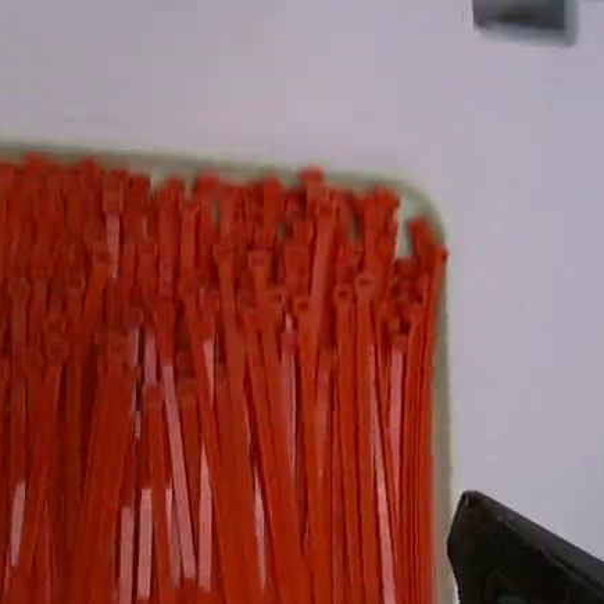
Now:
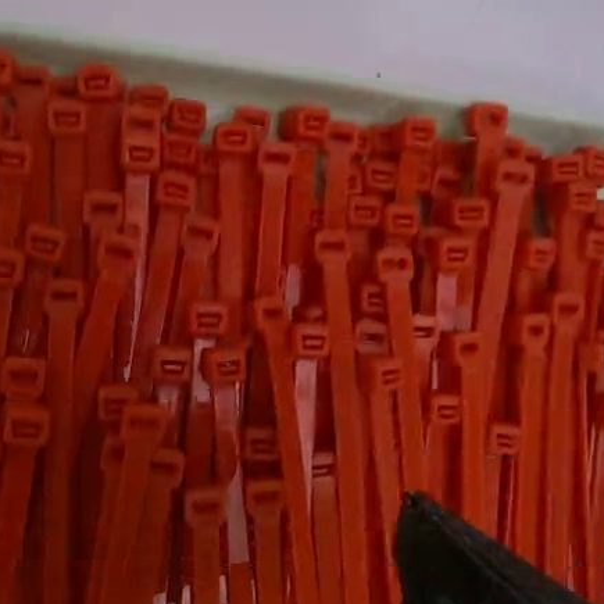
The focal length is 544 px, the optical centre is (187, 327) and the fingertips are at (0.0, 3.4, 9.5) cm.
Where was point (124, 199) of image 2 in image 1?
[105, 230]
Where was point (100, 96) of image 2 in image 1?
[91, 177]
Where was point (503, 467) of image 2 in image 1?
[330, 378]
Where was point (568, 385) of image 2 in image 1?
[368, 326]
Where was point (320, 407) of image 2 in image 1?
[217, 340]
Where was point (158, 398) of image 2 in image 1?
[127, 334]
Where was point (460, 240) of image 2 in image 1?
[296, 246]
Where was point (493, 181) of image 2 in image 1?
[315, 212]
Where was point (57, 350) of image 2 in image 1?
[72, 311]
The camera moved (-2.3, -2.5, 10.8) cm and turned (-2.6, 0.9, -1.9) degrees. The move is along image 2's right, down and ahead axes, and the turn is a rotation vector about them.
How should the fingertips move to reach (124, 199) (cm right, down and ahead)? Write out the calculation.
Same point in image 1: (105, 230)
Lens distortion: small
Without the rotation = (105, 230) rotated by (2.6, -0.9, 1.9) degrees = (99, 201)
Shift in x = 99 - 124 = -25 px
Pixels from centre = 99 - 187 = -88 px
Depth = (focal length · move right - pixels from centre · move ahead) / shift = (544 · (-2.3) - (-88) · 10.8) / (-25) = (-1251.2 - (-950.4)) / (-25) = -300.8 / (-25) = 12.0 cm
Right of the camera = (x - centre x) · depth / focal length = (124 - 187) · 12.0 / 544 = -1.4 cm
Down from the camera = (y - centre y) · depth / focal length = (199 - 327) · 12.0 / 544 = -2.8 cm
Offset = (right, down, depth) - fingertips = (-1.4, -2.8, 12.0) - (0.0, 3.4, 9.5) = (-1.4, -6.2, 2.5) cm
Between the fingers? no
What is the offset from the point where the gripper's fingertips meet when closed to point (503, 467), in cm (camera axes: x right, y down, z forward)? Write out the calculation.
Same point in image 1: (330, 378)
Lens distortion: small
Without the rotation = (330, 378) rotated by (2.6, -0.9, 1.9) degrees = (319, 358)
Shift in x = 319 - 503 = -184 px
Pixels from centre = 319 - 187 = 132 px
Depth = (focal length · move right - pixels from centre · move ahead) / shift = (544 · (-2.3) - 132 · 10.8) / (-184) = (-1251.2 - 1425.6) / (-184) = -2676.8 / (-184) = 14.5 cm
Right of the camera = (x - centre x) · depth / focal length = (503 - 187) · 14.5 / 544 = 8.4 cm
Down from the camera = (y - centre y) · depth / focal length = (467 - 327) · 14.5 / 544 = 3.7 cm
Offset = (right, down, depth) - fingertips = (8.4, 3.7, 14.5) - (0.0, 3.4, 9.5) = (8.4, 0.3, 5.0) cm
Between the fingers? no
